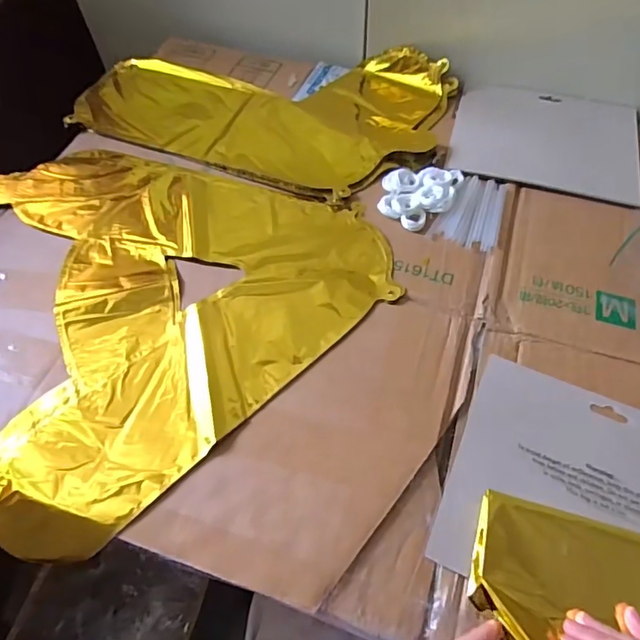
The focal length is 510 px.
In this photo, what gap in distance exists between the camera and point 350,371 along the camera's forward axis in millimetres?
407

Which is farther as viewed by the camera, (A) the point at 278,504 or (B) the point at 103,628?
(B) the point at 103,628

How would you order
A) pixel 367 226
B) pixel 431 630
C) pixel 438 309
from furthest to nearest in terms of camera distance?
pixel 367 226, pixel 438 309, pixel 431 630

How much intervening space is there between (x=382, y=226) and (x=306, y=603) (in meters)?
0.323

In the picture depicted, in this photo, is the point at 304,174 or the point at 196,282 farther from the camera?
the point at 304,174

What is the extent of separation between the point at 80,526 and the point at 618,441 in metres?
0.389

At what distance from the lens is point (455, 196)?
495mm

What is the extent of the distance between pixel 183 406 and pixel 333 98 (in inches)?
16.32

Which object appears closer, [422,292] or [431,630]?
[431,630]

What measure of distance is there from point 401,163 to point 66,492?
0.425 meters

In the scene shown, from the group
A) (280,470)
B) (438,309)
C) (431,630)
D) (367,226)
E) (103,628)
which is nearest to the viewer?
(431,630)

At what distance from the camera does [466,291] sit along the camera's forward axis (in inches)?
17.59

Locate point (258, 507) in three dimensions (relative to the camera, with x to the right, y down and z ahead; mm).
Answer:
(-42, 130, 355)

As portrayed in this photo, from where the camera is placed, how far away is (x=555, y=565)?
32.8cm

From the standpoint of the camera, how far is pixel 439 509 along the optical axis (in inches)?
13.85

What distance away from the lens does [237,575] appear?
32.9 cm

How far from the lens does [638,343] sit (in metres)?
0.412

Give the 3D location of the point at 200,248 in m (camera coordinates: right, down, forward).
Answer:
(-0.110, -0.067, 0.474)

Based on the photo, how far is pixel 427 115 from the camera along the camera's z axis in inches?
22.89

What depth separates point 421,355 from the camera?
41.4 centimetres

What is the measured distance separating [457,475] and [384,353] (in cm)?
11.0

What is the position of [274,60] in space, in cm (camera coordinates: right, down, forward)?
(-6.1, -34.5, 67.1)

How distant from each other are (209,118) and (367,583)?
19.66 inches
